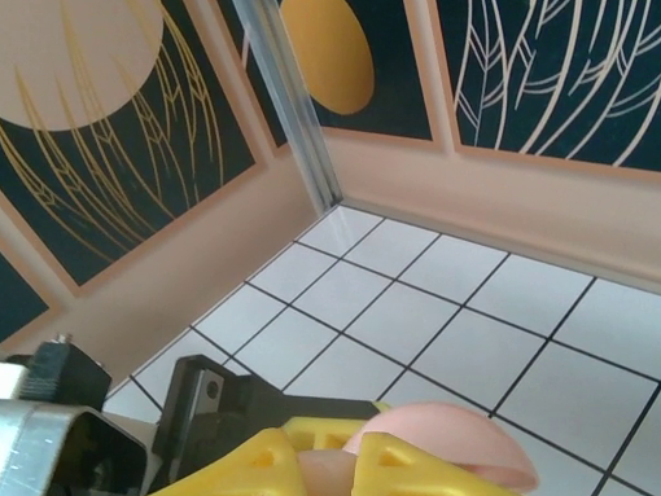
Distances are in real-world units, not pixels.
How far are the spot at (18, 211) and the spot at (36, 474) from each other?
23.3 inches
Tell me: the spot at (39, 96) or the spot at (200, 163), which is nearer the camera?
The spot at (39, 96)
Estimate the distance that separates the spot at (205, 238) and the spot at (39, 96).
10.9 inches
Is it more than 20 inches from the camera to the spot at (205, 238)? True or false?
True
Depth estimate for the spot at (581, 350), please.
18.8 inches
